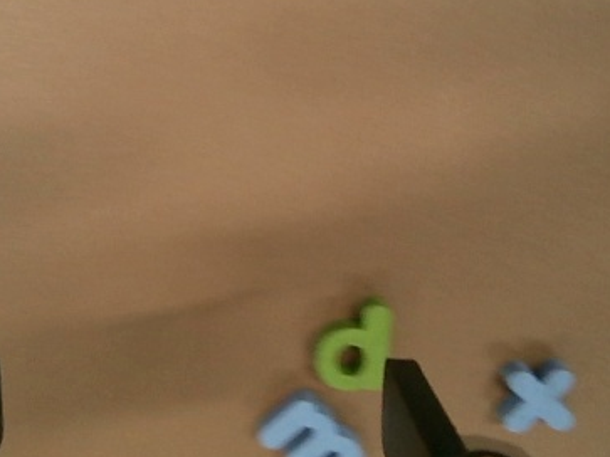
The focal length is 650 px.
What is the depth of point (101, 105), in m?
0.214
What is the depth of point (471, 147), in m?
0.216
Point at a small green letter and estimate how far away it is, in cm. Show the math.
Location: (358, 370)
Edges: (319, 340), (389, 348)
Apparent size = sqrt((389 - 319)^2 + (348 - 340)^2) = 70 px
Real size ≈ 2.4 cm
Distance = focal length * real size / apparent size = 650 * 2.4 / 70 = 22.3 cm
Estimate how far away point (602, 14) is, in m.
0.207
